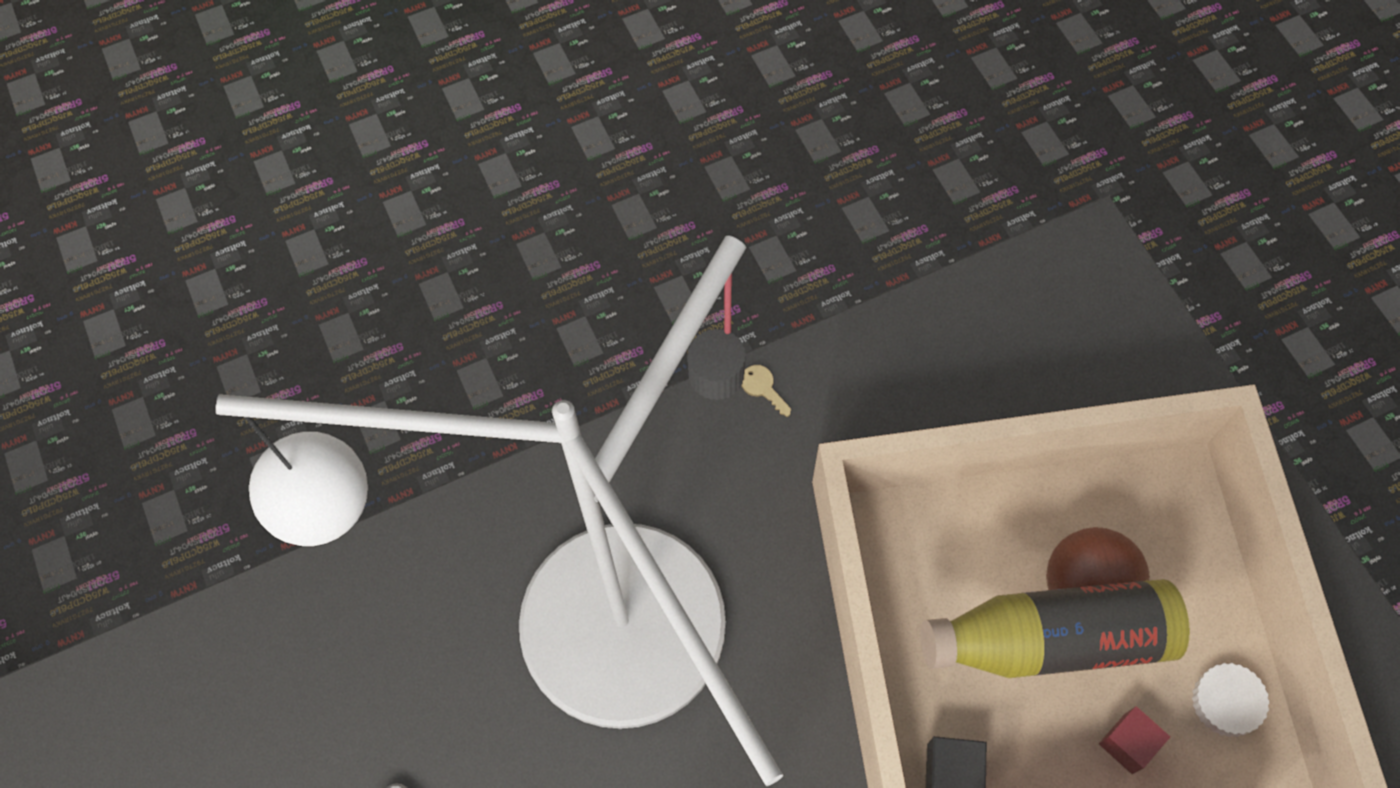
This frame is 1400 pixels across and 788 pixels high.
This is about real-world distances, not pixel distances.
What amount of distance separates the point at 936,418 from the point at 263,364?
4.115 feet

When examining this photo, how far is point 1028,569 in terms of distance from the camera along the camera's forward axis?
0.957 m

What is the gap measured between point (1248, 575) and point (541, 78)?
1498mm

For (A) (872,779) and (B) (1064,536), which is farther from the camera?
(B) (1064,536)

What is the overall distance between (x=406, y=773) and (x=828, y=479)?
0.342m

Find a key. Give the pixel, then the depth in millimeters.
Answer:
[763,387], 1015 millimeters

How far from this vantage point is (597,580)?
37.32 inches

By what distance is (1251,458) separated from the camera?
3.025ft

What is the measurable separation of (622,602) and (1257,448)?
434 mm

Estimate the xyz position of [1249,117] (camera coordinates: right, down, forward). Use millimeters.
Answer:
(846, -426, 2110)

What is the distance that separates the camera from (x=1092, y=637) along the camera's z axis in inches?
32.86

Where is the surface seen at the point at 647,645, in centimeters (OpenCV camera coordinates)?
(-3.6, 17.0, 92.9)

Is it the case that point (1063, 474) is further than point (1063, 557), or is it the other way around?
point (1063, 474)

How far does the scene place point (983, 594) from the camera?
3.120 ft

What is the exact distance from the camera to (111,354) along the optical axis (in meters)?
1.980

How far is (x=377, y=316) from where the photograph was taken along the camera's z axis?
1998 mm

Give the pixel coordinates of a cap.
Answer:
[1230, 700]

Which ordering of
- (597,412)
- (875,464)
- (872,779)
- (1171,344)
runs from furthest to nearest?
(597,412)
(1171,344)
(875,464)
(872,779)

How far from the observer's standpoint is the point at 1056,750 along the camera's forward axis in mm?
908
